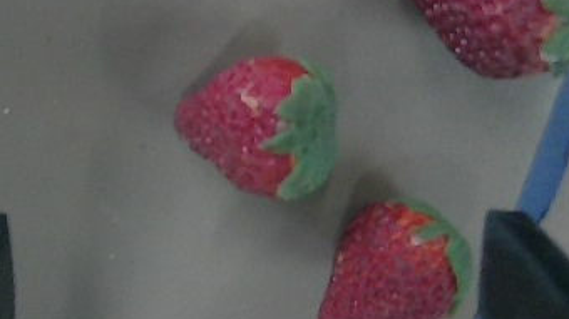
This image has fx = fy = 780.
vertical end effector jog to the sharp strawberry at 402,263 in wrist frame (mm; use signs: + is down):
15
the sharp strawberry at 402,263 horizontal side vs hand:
right
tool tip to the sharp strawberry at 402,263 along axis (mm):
18
